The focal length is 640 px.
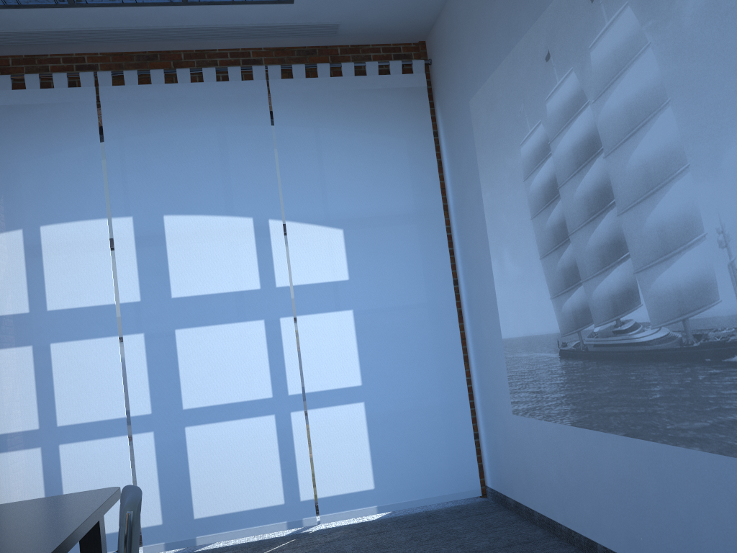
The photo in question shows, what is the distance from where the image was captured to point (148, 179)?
504 centimetres

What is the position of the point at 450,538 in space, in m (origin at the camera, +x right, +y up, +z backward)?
(0.56, -1.62, -4.38)

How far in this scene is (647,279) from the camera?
9.63 ft

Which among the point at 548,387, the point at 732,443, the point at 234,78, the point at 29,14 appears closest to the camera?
the point at 732,443

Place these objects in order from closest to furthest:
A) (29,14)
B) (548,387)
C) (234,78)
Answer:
(548,387)
(29,14)
(234,78)

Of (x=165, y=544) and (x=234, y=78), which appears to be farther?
(x=234, y=78)

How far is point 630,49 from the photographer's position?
2875 millimetres

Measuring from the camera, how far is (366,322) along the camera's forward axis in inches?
207

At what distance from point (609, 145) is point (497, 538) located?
2.61 metres

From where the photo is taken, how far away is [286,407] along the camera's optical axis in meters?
5.07

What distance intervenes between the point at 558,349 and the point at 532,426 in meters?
0.74

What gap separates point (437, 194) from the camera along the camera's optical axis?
5469 mm

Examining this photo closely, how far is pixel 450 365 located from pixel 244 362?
5.56ft

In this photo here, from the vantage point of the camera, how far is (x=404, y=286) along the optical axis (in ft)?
17.5

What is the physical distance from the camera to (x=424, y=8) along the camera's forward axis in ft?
16.8

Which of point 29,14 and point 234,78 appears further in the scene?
point 234,78

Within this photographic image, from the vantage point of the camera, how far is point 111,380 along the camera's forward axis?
4.85 metres

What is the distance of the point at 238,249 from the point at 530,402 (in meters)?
2.54

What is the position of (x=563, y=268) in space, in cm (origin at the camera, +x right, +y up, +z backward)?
(113, 19, -368)

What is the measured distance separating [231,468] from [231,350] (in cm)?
91

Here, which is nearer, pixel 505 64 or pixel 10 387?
pixel 505 64

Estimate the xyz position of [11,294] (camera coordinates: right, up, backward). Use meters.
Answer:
(-2.67, 0.06, -4.78)

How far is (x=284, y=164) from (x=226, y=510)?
9.15ft
